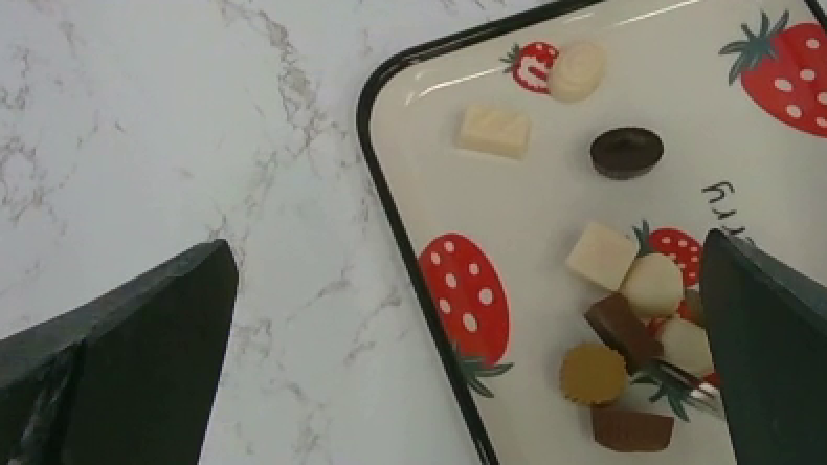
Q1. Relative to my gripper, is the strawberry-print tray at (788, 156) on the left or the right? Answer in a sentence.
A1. To reach the strawberry-print tray, the hand has to go right.

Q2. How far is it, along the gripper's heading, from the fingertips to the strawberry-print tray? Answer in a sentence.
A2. The gripper's remaining advance to be level with the strawberry-print tray is 0.20 m.

